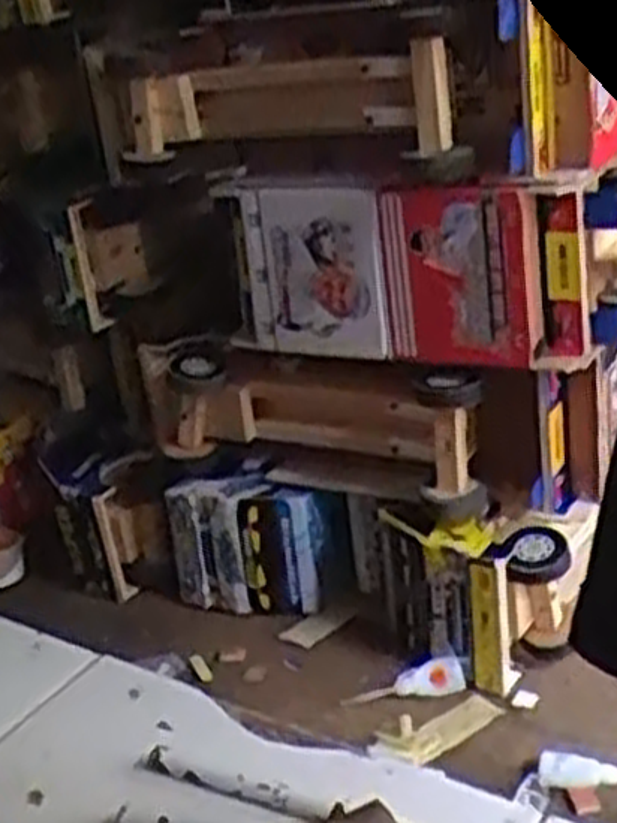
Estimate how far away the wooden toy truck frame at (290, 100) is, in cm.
104.5
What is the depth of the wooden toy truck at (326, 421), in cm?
115.3
